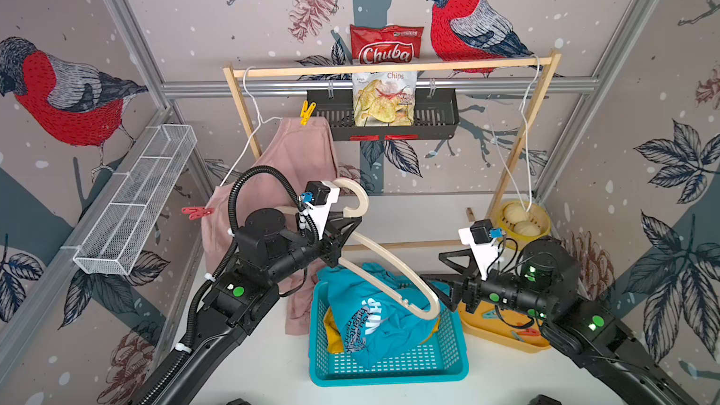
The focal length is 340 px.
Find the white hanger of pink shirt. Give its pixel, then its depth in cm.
(262, 120), 68.3 cm
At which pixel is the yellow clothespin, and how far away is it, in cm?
(307, 110), 78.3 cm
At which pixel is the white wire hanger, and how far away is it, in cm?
(538, 62), 62.3 cm
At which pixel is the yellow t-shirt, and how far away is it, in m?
(333, 328), 0.854 m
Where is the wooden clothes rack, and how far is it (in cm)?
(233, 73), 61.2 cm
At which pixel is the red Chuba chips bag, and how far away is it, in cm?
(380, 99), 87.1 cm
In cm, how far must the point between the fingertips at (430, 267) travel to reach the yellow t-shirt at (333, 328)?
34.1
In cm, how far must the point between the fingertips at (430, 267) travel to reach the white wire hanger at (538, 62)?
42.2
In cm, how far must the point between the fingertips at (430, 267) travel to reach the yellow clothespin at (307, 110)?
44.7
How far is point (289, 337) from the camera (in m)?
0.902
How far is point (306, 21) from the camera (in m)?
0.855
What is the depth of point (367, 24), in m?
0.862
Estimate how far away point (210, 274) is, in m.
0.518
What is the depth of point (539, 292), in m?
0.497
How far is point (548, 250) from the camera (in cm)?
49.2
